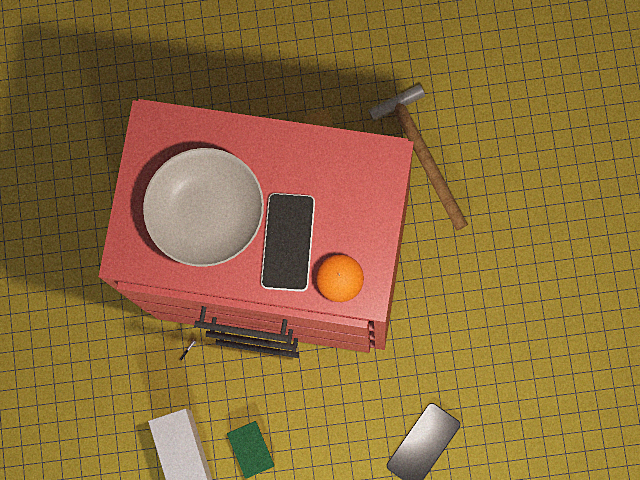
In this picture, how far from the camera is the phone near <288, 242>? Measure in m. No need to be exact. Use a full sentence.
Answer:
In this image, the depth of the phone near <288, 242> is roughly 2.1 metres.
point <190, 314> further than 1 metre from cam
Answer yes or no.
Answer:
yes
What distance separates the bowl near <203, 207> from the camera? Measure in m. No need to be exact. Use a full sentence.
Answer:
Along the camera's viewing axis, the bowl near <203, 207> is 2.1 metres out.
distance from camera to the sponge near <251, 449>? Measure in m. No need to be exact. Use a full sentence.
Answer:
The distance between the camera and the sponge near <251, 449> comes out to 2.5 metres.
What's the distance from my viewpoint to point <174, 319>? Measure in m. No need to be exact. Use a full sentence.
Answer:
Looking through the camera, point <174, 319> is about 2.5 metres away.
